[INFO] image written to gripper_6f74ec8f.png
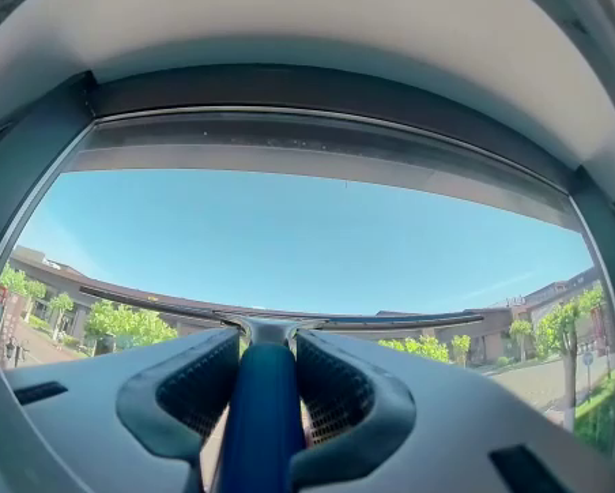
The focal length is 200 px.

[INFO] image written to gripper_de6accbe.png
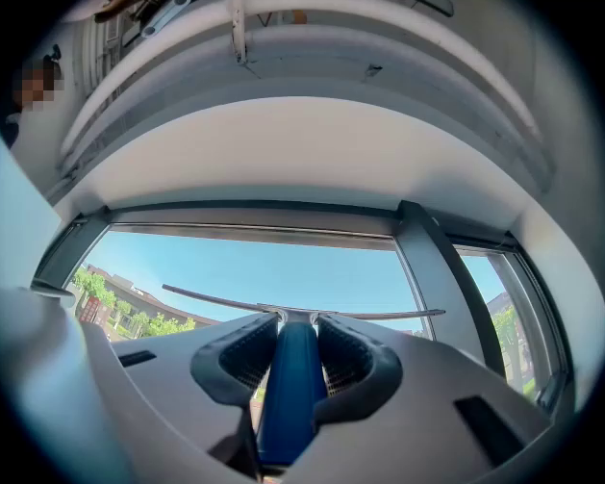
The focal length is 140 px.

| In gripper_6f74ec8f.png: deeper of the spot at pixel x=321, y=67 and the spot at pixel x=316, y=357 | spot at pixel x=321, y=67 |
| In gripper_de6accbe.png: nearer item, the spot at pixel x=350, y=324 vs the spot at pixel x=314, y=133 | spot at pixel x=350, y=324 |
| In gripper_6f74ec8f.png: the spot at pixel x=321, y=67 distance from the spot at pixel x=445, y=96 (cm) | 29.2 |
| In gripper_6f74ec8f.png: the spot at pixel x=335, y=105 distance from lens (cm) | 35.5 |
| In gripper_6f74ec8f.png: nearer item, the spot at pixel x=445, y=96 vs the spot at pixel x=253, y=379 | spot at pixel x=253, y=379 |
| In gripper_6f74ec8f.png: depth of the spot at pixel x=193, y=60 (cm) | 27.4 |
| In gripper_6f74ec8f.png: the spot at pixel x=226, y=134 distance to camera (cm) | 41.2 |
